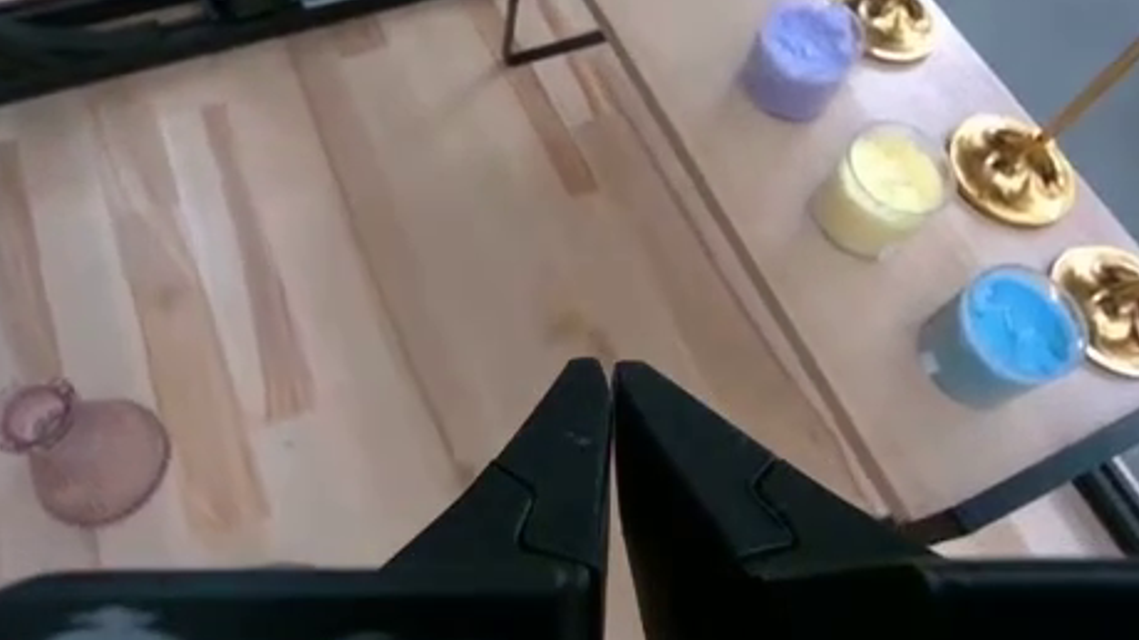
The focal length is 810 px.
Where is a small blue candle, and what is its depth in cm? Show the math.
Pixel: (1003, 341)
Edge pixels: (945, 390), (1063, 291)
Size in pixels = √((1063 − 945)² + (390 − 291)²) = 154 px
Real size ≈ 6.5 cm
Distance from the camera = focal length × real size / size in pixels = 810 × 6.5 / 154 = 34.2 cm
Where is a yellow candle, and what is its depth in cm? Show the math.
Pixel: (882, 194)
Edge pixels: (830, 239), (927, 143)
Size in pixels = √((927 − 830)² + (239 − 143)²) = 136 px
Real size ≈ 6.3 cm
Distance from the camera = focal length × real size / size in pixels = 810 × 6.3 / 136 = 37.5 cm
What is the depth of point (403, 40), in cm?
60.7
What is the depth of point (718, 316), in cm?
52.8
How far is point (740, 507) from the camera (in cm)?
6.7
